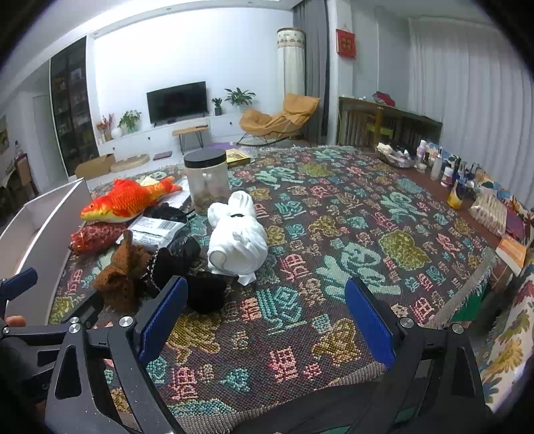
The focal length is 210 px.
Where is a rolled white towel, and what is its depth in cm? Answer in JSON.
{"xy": [239, 233], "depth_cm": 26.3}
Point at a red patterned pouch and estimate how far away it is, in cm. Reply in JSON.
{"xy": [95, 237], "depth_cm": 31.3}
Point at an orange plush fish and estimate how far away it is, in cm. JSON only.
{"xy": [128, 200], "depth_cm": 36.2}
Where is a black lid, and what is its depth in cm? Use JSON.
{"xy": [205, 159], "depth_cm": 36.1}
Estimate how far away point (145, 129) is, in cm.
247.7
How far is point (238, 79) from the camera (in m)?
2.469
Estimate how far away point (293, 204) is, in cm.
44.2
